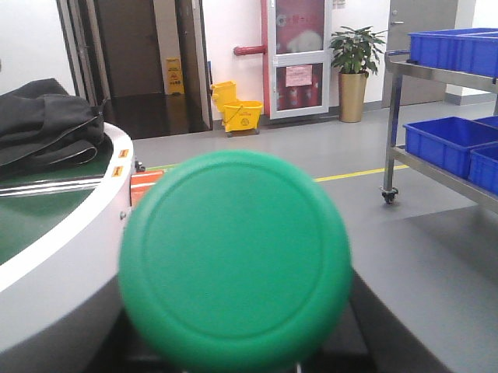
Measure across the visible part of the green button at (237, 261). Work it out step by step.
Physical size ≈ 4.3 cm
Edges: (119, 261), (351, 261)
Apparent size = 351 - 119 = 232 px
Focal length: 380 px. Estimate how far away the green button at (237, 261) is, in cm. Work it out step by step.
Depth = focal length × physical size / apparent size = 380 × 4.3 / 232 = 7.0 cm
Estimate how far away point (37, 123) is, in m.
1.099
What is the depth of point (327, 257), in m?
0.071
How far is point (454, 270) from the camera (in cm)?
184.3
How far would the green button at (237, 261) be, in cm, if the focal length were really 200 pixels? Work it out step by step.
Depth = focal length × physical size / apparent size = 200 × 4.3 / 232 = 3.7 cm
